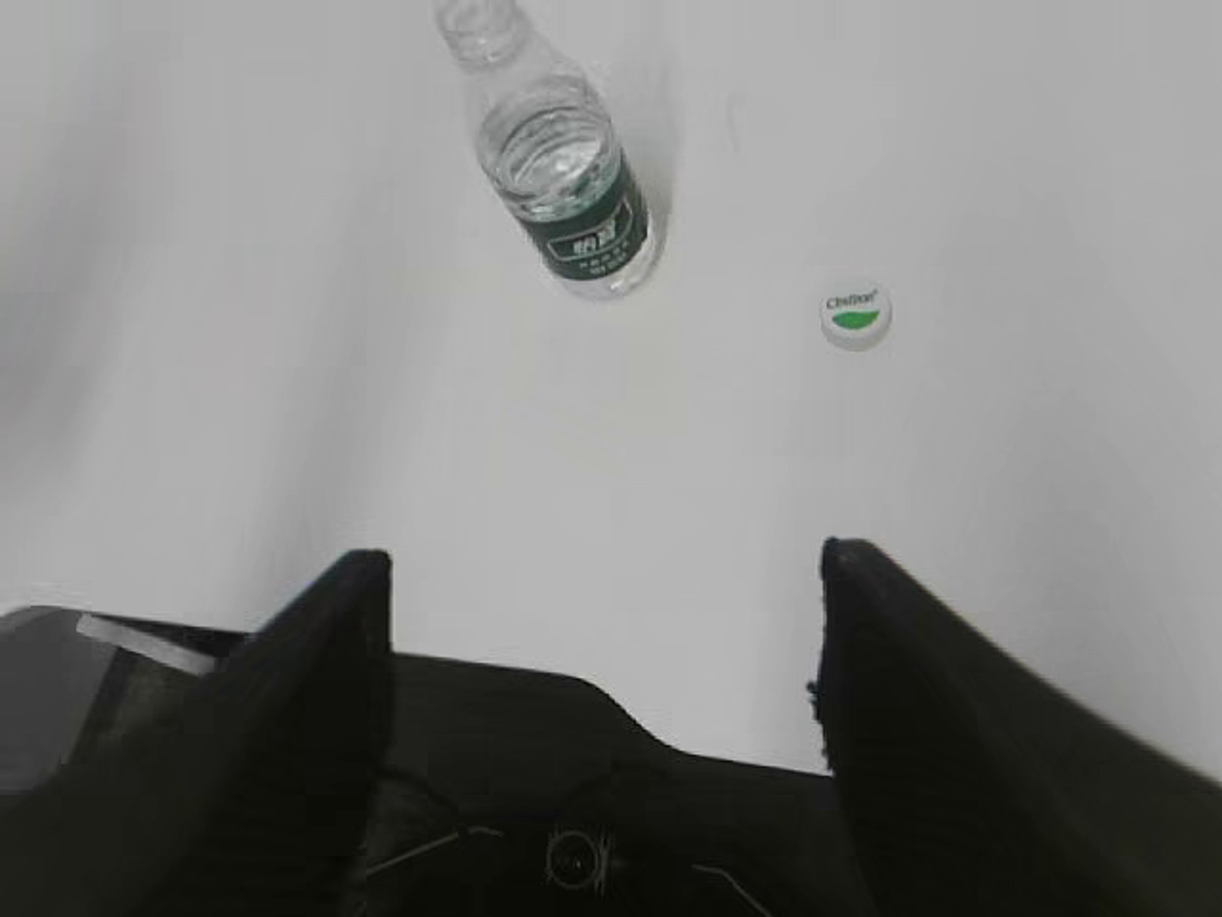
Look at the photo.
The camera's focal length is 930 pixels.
Exceeds 1 cm in width: the white cap @ column 854, row 304? Yes or no? Yes
How far into the scene is the white cap @ column 854, row 304, counting from the camera? 43.6 cm
Say how far the bottle @ column 548, row 151 is from the white cap @ column 854, row 304. 15.8 cm
